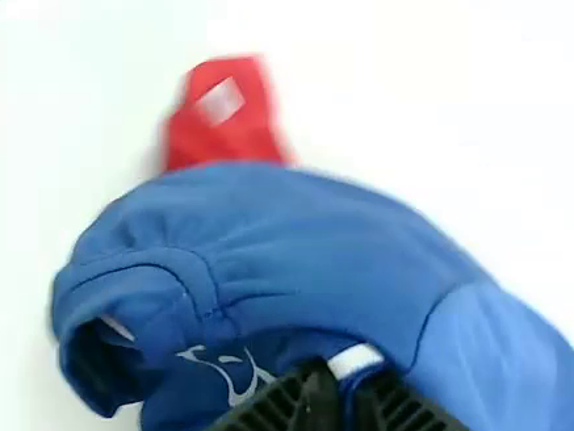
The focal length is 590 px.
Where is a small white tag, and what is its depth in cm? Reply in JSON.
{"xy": [355, 362], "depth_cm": 12.7}
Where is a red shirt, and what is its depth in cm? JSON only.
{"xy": [222, 108], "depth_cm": 30.0}
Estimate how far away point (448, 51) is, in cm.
31.3
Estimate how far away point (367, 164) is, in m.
0.31
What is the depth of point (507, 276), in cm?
28.5
